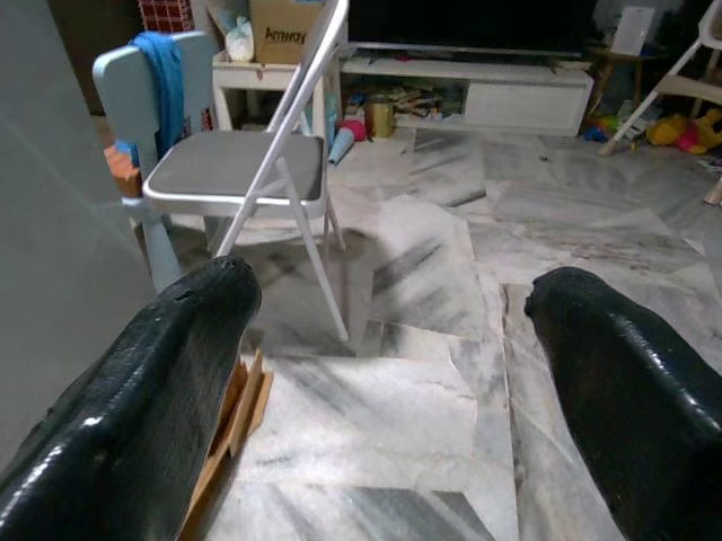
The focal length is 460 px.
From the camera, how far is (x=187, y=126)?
1.173 meters

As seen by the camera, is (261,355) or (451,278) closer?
(261,355)

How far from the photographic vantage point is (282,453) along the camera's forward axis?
910mm

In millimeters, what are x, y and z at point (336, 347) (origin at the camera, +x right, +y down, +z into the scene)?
(-60, 203, 1136)

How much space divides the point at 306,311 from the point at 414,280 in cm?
33.7

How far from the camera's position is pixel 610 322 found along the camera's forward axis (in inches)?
2.91

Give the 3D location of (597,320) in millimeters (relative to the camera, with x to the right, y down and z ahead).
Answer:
(40, 9, 77)

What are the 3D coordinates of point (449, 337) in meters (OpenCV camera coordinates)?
(0.226, 0.184, 1.173)

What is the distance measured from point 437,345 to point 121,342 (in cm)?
112.2

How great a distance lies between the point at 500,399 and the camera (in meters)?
1.024

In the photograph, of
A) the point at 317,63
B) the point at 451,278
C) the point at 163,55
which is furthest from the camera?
the point at 451,278

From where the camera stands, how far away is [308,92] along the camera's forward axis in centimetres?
79.5

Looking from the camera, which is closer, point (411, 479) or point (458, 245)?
point (411, 479)

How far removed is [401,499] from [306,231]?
0.547 metres

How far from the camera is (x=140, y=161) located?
3.545 ft

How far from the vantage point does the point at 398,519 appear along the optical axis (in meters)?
0.820

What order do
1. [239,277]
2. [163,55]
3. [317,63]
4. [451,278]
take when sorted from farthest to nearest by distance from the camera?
[451,278] → [163,55] → [317,63] → [239,277]

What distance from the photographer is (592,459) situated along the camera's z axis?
0.264 ft

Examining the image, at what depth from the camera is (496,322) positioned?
1218 mm

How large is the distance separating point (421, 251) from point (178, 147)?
77.0 cm

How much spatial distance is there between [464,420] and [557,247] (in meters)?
0.792

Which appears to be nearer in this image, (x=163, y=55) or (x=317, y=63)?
(x=317, y=63)

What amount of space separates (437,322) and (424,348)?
0.102 meters
